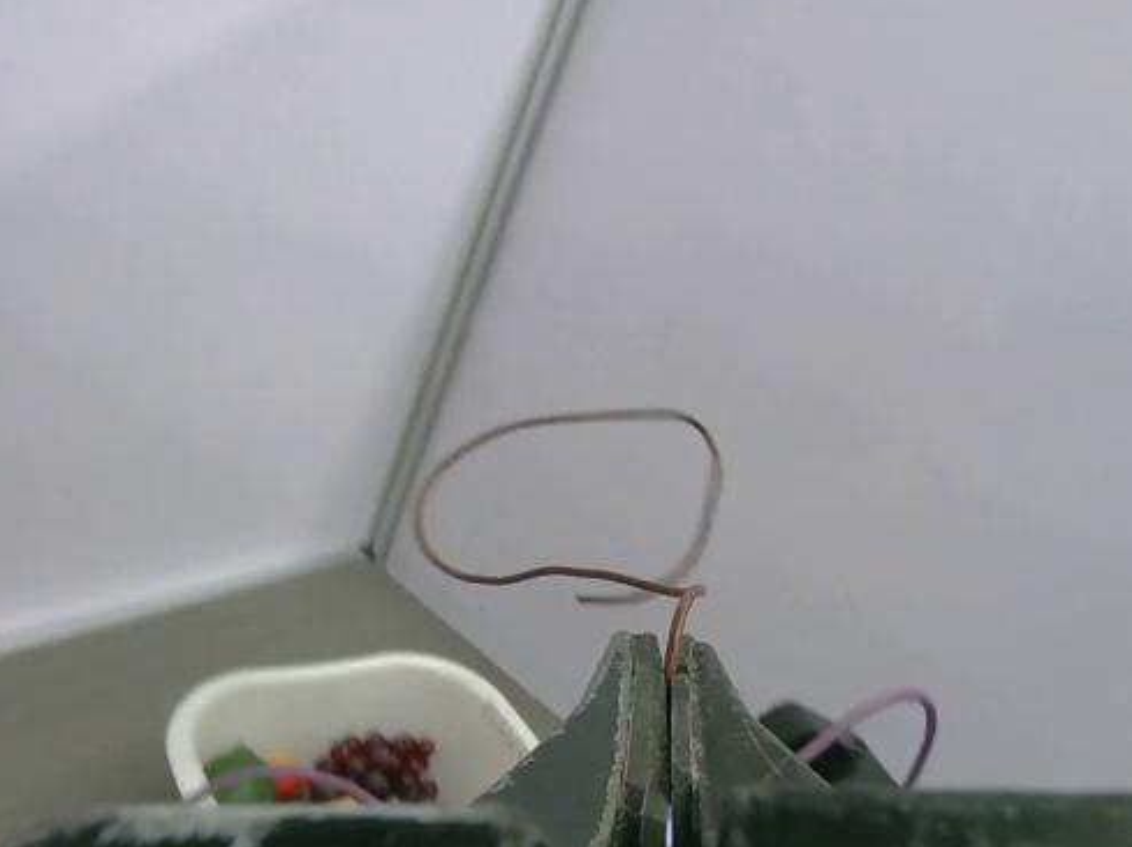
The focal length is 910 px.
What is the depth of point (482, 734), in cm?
84.2
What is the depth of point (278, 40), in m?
0.754
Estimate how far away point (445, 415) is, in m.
1.158
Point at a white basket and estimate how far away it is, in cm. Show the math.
Position in the image: (290, 711)
Edge pixels: (170, 721), (533, 733)
Span in the image = sqrt((533 - 170)^2 + (733 - 721)^2) = 363 px
Physical span: about 29.2 cm
Distance = focal length * physical span / span in the image = 910 * 29.2 / 363 = 73.2 cm
